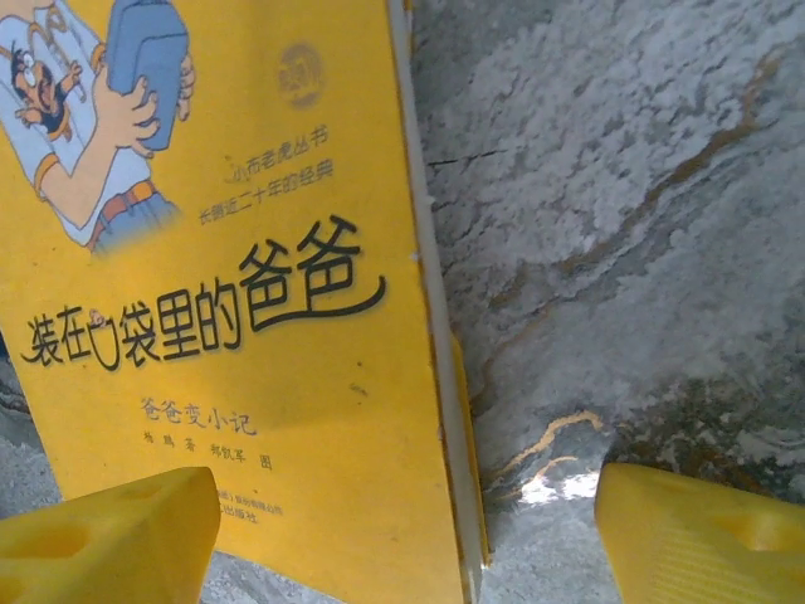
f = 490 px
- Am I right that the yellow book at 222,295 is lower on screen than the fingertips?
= no
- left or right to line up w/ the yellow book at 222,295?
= left
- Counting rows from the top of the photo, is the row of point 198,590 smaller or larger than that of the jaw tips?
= larger
